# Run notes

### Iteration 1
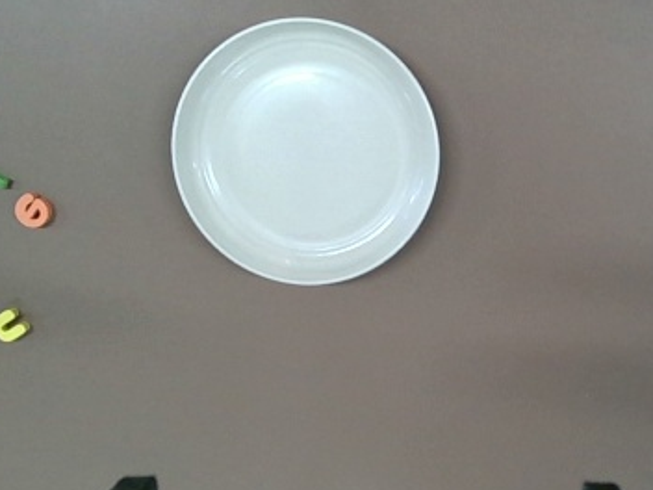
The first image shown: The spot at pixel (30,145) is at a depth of 59.1 centimeters.
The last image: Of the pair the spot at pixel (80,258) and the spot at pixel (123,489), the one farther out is the spot at pixel (80,258).

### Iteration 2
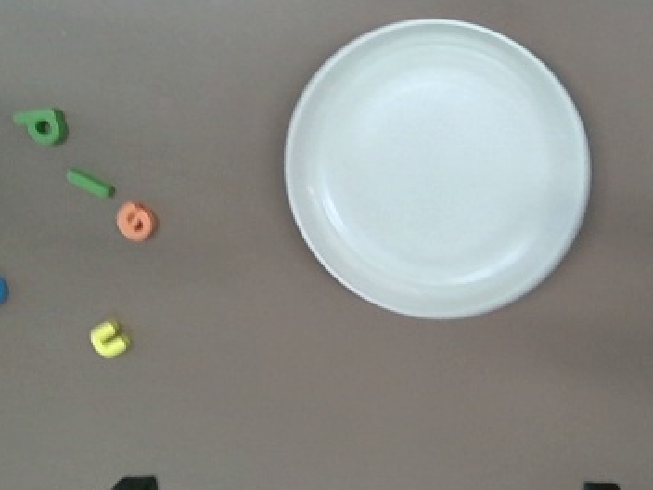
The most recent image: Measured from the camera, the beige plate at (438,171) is 48.4 centimeters away.
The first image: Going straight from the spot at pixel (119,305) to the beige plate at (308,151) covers 20.4 centimeters.
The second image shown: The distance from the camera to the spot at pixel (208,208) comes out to 53.6 centimeters.
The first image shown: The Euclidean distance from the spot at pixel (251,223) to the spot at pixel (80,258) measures 14.5 centimeters.
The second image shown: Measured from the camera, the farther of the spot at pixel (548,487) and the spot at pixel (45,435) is the spot at pixel (45,435).
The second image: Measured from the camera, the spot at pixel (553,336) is 50.4 centimeters away.
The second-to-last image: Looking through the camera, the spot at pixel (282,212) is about 57.1 centimeters away.
